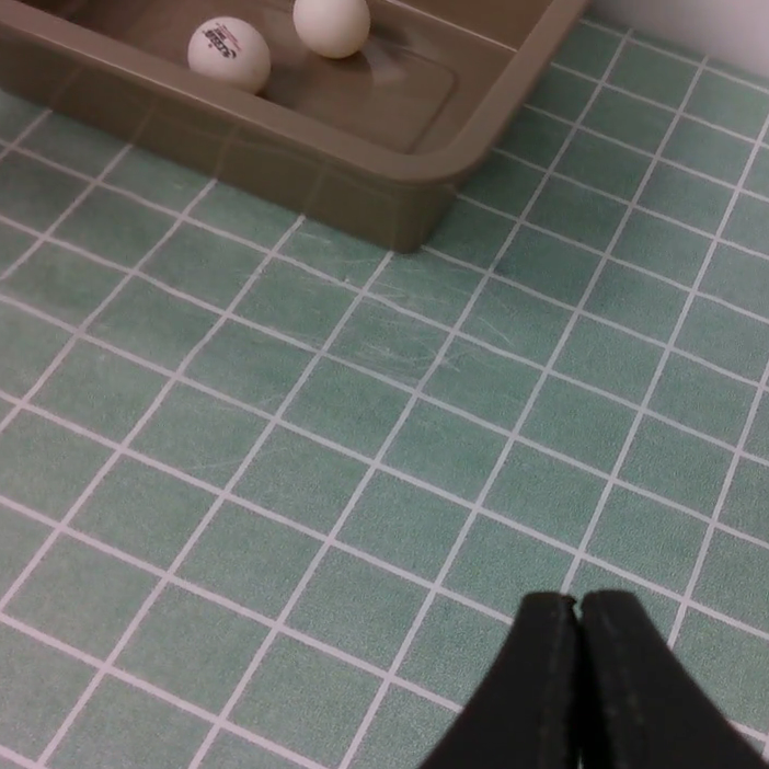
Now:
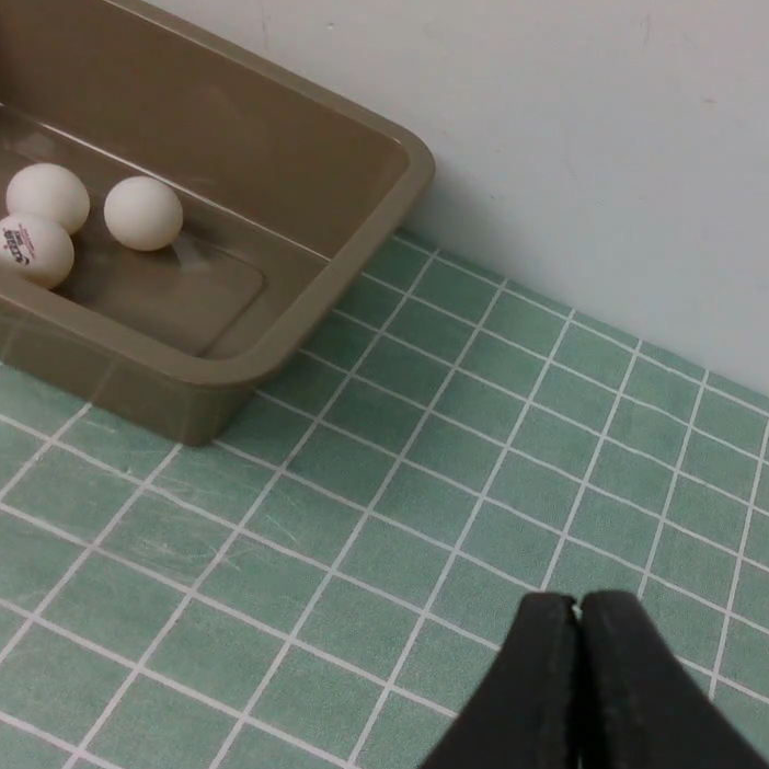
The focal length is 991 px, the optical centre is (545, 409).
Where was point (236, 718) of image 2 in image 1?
[469, 508]
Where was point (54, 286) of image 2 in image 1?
[257, 91]
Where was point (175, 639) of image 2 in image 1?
[406, 437]
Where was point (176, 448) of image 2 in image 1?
[388, 256]
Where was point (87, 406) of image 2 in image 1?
[300, 219]
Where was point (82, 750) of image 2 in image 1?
[332, 539]
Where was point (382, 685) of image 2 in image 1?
[606, 478]
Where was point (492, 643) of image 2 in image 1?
[716, 440]
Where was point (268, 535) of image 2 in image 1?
[483, 336]
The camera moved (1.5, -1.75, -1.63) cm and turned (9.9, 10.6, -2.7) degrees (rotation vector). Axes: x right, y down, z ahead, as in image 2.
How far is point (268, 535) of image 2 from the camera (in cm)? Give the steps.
In image 1: (483, 336)
Lens distortion: small
With the camera's turn undone = (483, 336) rotated by (-9.9, -10.6, 2.7) degrees = (293, 501)
Disparity in y = 501 - 535 = -34 px
Pixels from centre = 501 - 409 = 92 px
Depth = (focal length * move down - pixels from centre * move ahead) / disparity = (991 * (-1.75) - 92 * (-1.63)) / (-34) = (-1734.25 - (-149.96)) / (-34) = -1584.29 / (-34) = 46.6 cm
